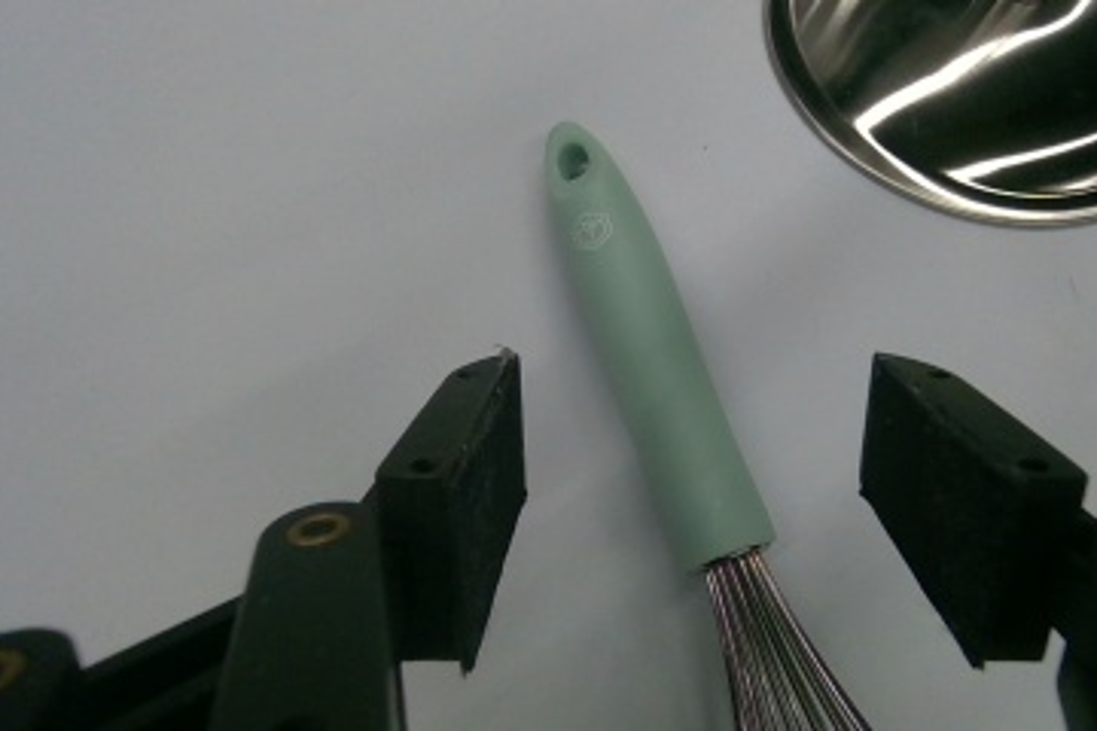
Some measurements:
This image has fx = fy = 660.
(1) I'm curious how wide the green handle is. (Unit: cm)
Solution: It measures about 2.1 cm.
